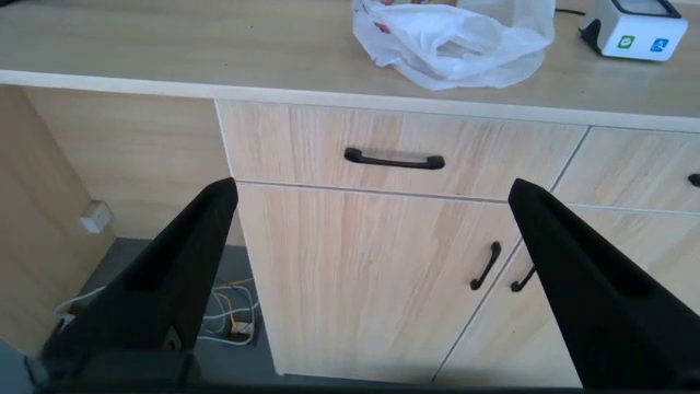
[INFO] the cabinet drawers maximum length: 44 cm
[INFO] camera-to-cabinet drawers distance: 46 cm
